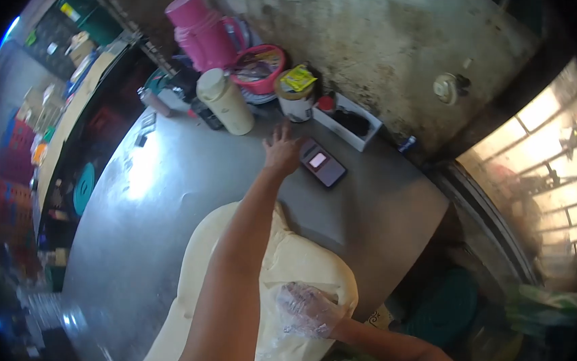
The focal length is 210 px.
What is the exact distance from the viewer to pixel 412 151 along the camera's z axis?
51.3cm

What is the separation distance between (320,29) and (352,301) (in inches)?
25.66

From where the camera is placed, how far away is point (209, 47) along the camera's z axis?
1.527ft

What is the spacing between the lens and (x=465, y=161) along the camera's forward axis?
1.340 ft

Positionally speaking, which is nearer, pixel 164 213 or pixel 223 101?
pixel 223 101

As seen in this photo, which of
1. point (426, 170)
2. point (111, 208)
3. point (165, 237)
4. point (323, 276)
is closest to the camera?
point (323, 276)

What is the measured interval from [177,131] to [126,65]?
56.90 inches

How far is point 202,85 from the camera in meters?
0.431

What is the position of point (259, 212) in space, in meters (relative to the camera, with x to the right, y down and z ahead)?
(-0.051, 0.057, 0.360)

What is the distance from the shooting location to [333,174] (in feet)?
1.807

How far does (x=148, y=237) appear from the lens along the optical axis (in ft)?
1.930

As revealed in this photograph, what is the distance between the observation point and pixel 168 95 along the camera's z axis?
2.277 ft

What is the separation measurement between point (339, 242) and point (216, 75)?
50.6 centimetres

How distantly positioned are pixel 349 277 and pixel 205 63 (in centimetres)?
71.4

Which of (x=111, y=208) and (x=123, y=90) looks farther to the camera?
(x=123, y=90)

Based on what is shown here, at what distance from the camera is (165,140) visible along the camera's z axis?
0.679m

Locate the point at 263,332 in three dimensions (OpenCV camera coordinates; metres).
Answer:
(-0.066, 0.410, 0.449)

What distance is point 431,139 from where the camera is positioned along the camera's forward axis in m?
0.422

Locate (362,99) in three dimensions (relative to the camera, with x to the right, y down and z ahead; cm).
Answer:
(20.1, -22.1, 50.8)

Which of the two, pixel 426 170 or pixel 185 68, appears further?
pixel 185 68

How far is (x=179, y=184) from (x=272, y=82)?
0.433 meters

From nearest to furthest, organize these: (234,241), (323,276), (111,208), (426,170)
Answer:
(234,241) → (323,276) → (426,170) → (111,208)

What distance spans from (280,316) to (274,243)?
0.626ft
